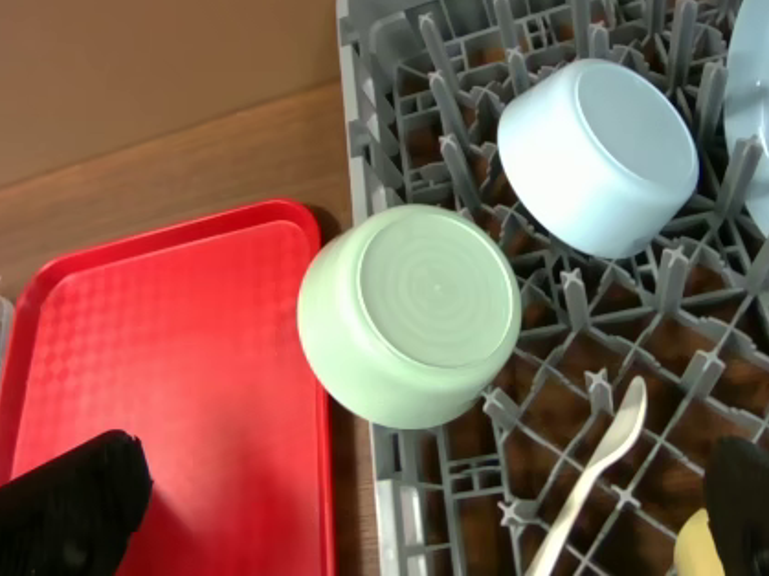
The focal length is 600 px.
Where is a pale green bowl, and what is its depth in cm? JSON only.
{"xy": [410, 303], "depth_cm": 28.1}
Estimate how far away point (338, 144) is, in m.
0.512
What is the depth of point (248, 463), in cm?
41.6
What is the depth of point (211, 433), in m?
0.434
